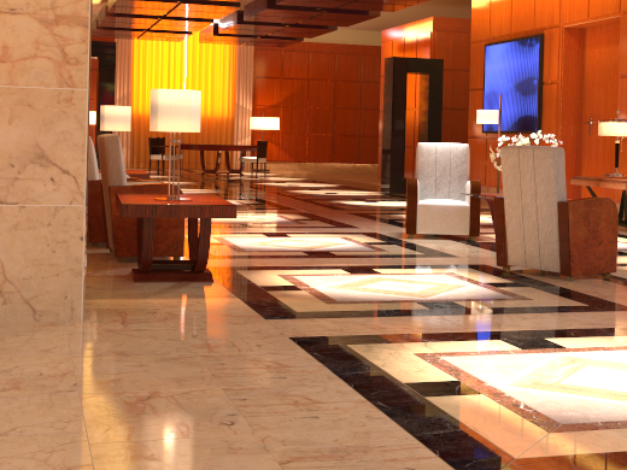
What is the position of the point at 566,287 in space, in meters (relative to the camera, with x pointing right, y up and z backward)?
(1.73, -0.36, -7.31)

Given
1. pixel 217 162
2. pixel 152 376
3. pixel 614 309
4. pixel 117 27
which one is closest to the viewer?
pixel 152 376

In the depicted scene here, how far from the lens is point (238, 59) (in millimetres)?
29926

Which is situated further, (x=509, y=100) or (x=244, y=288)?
(x=509, y=100)

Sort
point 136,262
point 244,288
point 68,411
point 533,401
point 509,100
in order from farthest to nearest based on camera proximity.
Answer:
point 509,100 > point 136,262 > point 244,288 > point 533,401 > point 68,411

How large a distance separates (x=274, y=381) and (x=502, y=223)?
408 centimetres

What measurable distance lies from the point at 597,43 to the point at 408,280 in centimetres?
827

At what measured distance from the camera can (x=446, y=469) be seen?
3236mm

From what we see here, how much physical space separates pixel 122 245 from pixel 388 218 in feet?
18.7

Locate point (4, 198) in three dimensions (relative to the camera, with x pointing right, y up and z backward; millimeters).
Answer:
(-1553, 189, -5448)

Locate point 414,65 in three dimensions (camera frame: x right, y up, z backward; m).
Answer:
(1.84, 3.10, -19.31)

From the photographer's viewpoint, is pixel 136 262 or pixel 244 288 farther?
pixel 136 262

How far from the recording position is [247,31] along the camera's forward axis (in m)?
23.5

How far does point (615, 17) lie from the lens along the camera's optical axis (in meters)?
13.4

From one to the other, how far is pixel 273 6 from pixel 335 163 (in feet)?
40.3

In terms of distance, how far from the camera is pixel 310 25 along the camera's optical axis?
2226cm

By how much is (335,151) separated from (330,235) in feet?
67.1

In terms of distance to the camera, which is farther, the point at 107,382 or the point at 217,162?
the point at 217,162

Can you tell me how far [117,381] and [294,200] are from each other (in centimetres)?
1229

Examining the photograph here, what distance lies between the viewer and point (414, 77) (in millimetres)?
22387

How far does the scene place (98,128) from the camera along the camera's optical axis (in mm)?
17977

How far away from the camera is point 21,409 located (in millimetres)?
3838

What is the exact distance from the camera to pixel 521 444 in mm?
3514
